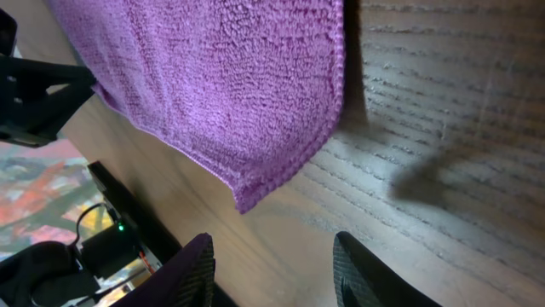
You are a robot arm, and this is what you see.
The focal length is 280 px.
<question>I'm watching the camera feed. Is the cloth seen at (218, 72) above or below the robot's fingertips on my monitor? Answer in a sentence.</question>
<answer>The cloth seen at (218, 72) appears above the robot's fingertips in the picture.</answer>
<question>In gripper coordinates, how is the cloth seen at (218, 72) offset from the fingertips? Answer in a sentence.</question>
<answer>2.4 centimeters left, 5.1 centimeters up and 6.2 centimeters forward to get there.</answer>
